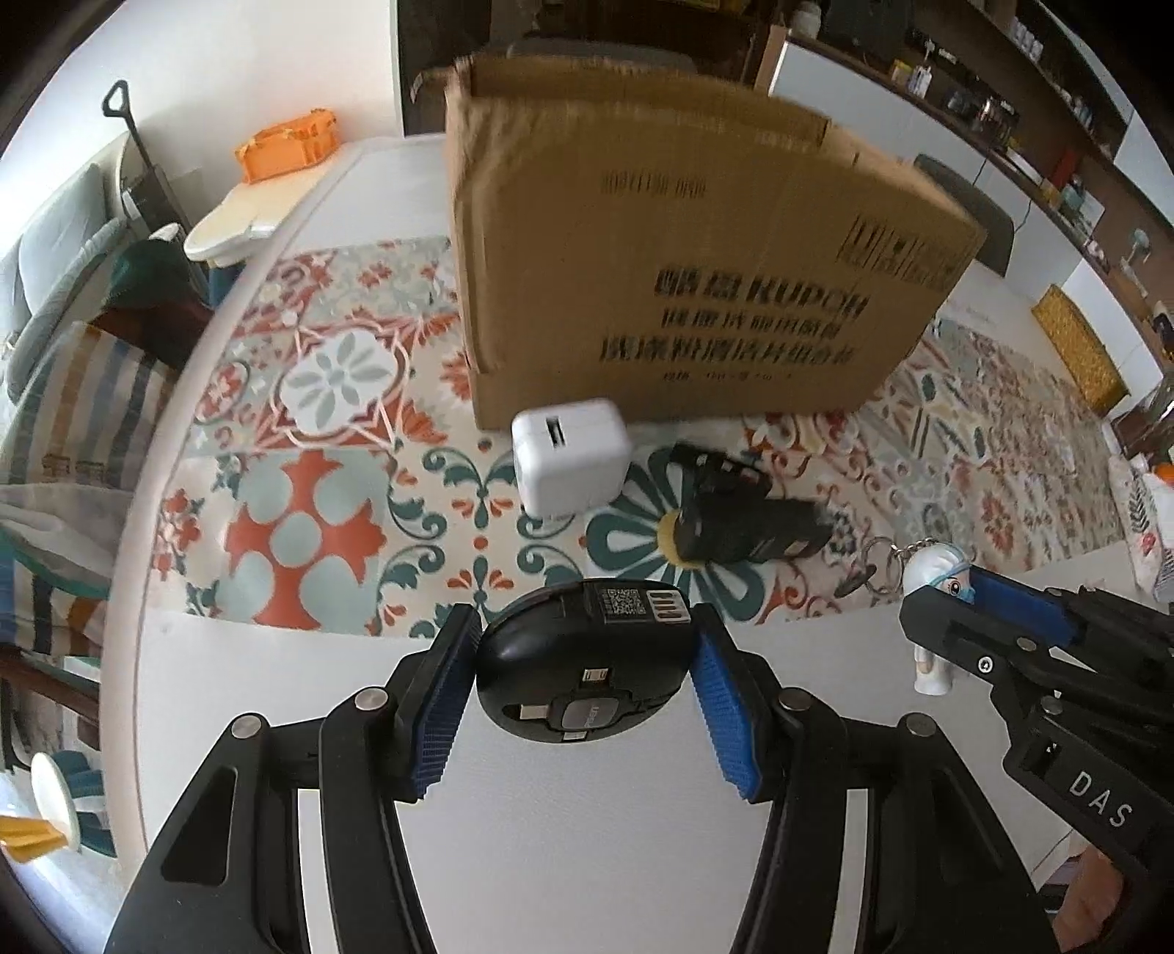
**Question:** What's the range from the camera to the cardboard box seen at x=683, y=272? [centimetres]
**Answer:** 14.1 centimetres

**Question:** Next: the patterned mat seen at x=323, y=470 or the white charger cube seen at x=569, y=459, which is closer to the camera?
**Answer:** the white charger cube

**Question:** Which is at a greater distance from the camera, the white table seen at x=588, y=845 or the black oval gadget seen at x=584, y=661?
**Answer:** the white table

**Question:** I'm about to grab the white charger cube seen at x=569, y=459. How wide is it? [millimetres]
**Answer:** 45 millimetres

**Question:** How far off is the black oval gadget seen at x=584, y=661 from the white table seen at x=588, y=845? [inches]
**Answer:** 4.4 inches

